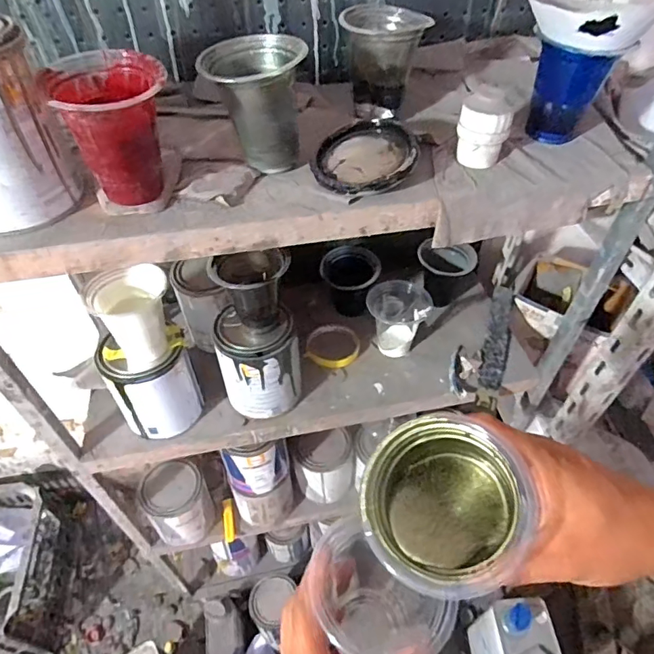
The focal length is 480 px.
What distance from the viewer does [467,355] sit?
0.75 meters

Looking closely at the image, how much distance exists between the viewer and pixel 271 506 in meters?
0.87

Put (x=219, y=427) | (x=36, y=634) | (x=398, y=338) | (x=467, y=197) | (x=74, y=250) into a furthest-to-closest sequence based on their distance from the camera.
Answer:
(x=36, y=634), (x=398, y=338), (x=219, y=427), (x=467, y=197), (x=74, y=250)

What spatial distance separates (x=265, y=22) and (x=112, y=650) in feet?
4.58

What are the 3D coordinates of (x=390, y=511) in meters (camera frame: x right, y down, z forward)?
(0.037, 0.108, 0.282)

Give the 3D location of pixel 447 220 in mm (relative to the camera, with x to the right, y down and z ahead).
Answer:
(111, -98, 443)

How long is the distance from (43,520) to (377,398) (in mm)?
981

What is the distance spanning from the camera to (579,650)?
46.31 inches

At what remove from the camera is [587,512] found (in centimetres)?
25.2

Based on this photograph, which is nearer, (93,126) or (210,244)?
(93,126)

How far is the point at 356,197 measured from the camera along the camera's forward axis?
1.409 ft

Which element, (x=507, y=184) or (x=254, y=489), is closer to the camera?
(x=507, y=184)

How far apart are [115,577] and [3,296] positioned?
34.39 inches

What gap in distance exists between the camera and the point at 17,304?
0.89 m

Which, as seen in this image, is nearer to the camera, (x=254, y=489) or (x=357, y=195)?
(x=357, y=195)

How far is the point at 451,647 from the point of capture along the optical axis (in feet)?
3.80

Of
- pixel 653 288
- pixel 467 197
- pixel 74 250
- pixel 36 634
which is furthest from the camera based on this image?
pixel 36 634

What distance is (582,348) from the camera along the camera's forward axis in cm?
80.3

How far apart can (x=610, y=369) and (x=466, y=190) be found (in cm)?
34.9

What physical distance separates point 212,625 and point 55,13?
116.5cm

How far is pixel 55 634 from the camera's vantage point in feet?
3.87

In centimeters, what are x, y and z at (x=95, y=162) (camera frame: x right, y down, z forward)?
(-18.4, -13.1, 38.3)

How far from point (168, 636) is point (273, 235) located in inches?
48.68
